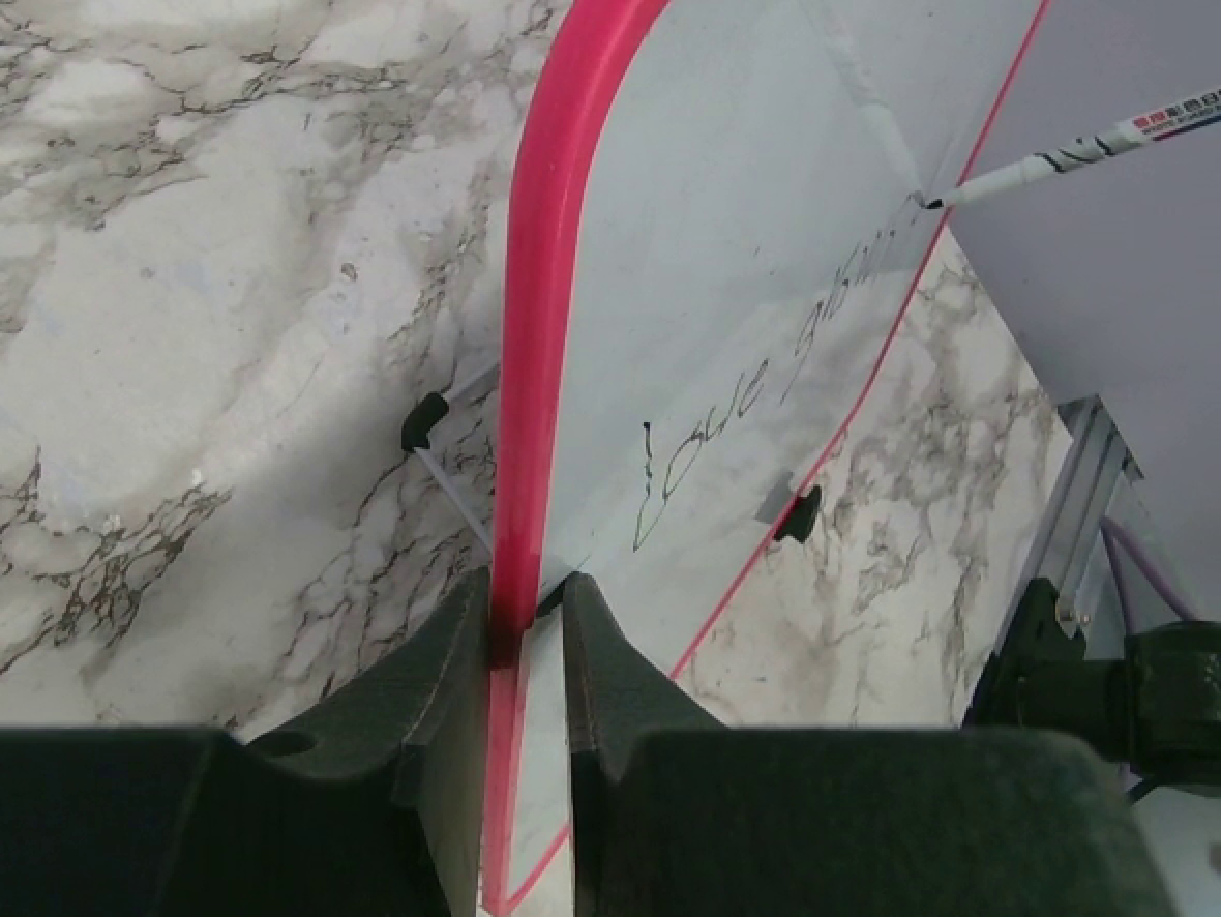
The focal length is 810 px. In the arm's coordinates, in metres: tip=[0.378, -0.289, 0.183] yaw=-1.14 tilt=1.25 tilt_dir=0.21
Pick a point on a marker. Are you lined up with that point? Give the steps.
Marker: at (1135, 133)
Going straight down, the gripper lands at: (286, 667)
Offset right in the image ≈ 0.189 m
Offset up in the image ≈ 0.157 m
Image right, in the arm's axes = (cos(yaw), sin(yaw)) = (cos(-1.14), sin(-1.14)) = (0.418, -0.909)
Image up, in the arm's axes = (-sin(yaw), cos(yaw)) = (0.909, 0.418)
Move = offset right × image right + offset up × image up = 0.189 × (0.418, -0.909) + 0.157 × (0.909, 0.418) = (0.222, -0.106) m
Target = tip + move = (0.378, -0.289) + (0.222, -0.106) = (0.600, -0.395) m
Length of the move = √(0.222² + (-0.106)²) = 0.246 m
Lined up (within 0.02 m)? 0.246 ≥ 0.02, so no
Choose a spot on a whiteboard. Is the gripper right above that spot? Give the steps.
Whiteboard: at (721, 237)
Going straight down, the gripper lands at: (286, 667)
Offset right in the image ≈ 0.006 m
Offset up in the image ≈ 0.050 m
Image right, in the arm's axes = (cos(yaw), sin(yaw)) = (cos(-1.14), sin(-1.14)) = (0.418, -0.909)
Image up, in the arm's axes = (-sin(yaw), cos(yaw)) = (0.909, 0.418)
Move = offset right × image right + offset up × image up = 0.006 × (0.418, -0.909) + 0.050 × (0.909, 0.418) = (0.048, 0.015) m
Target = tip + move = (0.378, -0.289) + (0.048, 0.015) = (0.426, -0.274) m
Length of the move = √(0.048² + 0.015²) = 0.050 m
Lined up (within 0.02 m)? 0.050 ≥ 0.02, so no
